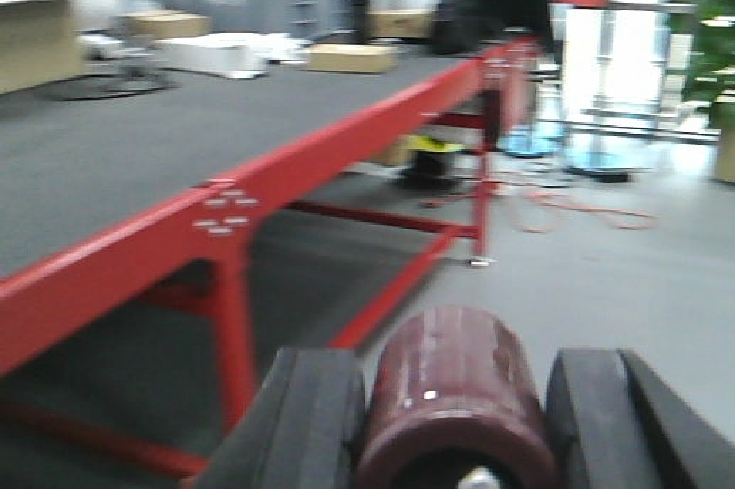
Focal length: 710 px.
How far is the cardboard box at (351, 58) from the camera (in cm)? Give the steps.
True span ~ 22.4 cm
Endpoints: (310, 57), (396, 60)
Span in the image = sqrt((396 - 310)**2 + (60 - 57)**2) = 86 px
Distance from the camera = focal length * true span / span in the image = 710 * 22.4 / 86 = 184.9 cm
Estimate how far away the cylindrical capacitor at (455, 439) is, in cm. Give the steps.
True span ~ 2.5 cm
Endpoints: (364, 439), (545, 439)
Span in the image = 545 - 364 = 181 px
Distance from the camera = focal length * true span / span in the image = 710 * 2.5 / 181 = 9.8 cm
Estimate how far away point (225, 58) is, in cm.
180.1
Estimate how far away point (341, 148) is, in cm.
139.9
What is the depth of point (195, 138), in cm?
130.2
